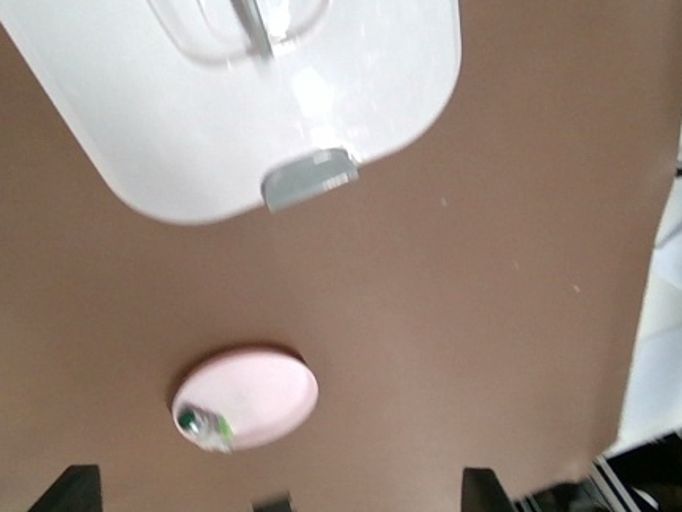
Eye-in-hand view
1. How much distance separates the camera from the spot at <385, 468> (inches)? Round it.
40
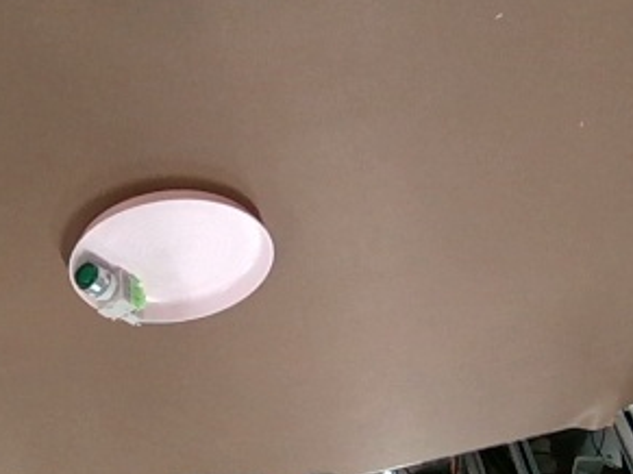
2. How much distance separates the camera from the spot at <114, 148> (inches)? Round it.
26
